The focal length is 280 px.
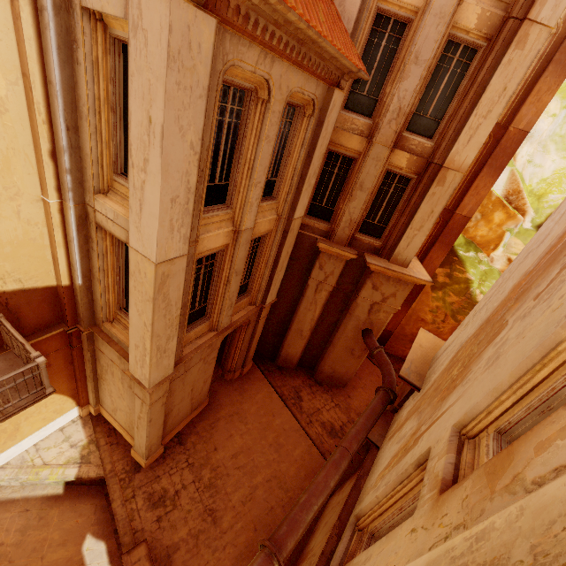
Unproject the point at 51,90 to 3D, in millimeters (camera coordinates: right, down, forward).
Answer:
(-4303, -3579, 5266)

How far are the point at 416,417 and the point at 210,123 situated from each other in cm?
784

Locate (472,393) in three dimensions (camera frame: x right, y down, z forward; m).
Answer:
(3.09, 1.79, 4.61)

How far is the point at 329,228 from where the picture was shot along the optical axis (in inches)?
456

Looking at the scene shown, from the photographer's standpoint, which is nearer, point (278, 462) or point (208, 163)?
point (208, 163)

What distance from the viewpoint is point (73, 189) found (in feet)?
20.5

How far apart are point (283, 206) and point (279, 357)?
871cm

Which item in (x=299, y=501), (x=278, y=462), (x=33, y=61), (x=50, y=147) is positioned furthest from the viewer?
(x=278, y=462)

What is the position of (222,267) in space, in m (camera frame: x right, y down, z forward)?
(-1.78, -0.46, 8.33)

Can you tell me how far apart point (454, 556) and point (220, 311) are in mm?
7840

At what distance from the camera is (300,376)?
15.2 metres

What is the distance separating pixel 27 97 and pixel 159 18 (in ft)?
11.9

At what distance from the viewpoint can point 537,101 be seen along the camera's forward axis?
11.3 metres

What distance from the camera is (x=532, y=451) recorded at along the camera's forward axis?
99.9 inches

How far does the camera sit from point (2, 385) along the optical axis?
6539mm

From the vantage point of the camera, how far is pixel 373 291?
12.1 metres

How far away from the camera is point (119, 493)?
357 inches

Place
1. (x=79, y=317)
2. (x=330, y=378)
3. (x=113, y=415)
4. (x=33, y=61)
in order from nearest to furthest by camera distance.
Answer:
1. (x=33, y=61)
2. (x=79, y=317)
3. (x=113, y=415)
4. (x=330, y=378)

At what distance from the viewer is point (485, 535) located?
2.18m

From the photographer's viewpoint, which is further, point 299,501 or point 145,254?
point 299,501

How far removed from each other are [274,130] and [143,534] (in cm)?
1200

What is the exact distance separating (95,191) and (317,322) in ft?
33.5

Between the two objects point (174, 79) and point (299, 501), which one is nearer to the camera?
point (174, 79)
